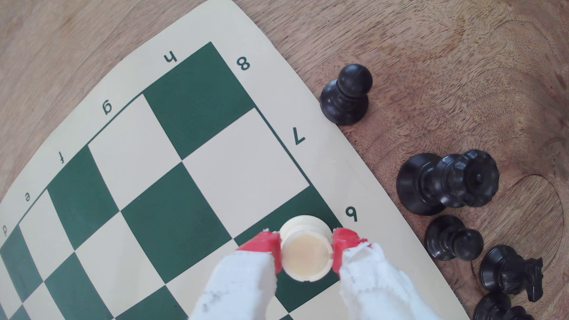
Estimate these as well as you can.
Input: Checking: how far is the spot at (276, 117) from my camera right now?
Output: 14.3 cm.
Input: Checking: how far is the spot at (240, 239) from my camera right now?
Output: 13.9 cm.
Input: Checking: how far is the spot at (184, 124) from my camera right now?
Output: 14.4 cm.
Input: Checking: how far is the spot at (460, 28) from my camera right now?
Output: 14.6 cm.
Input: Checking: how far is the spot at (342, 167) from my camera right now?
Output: 14.1 cm.
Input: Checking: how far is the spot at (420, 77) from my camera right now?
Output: 14.4 cm.
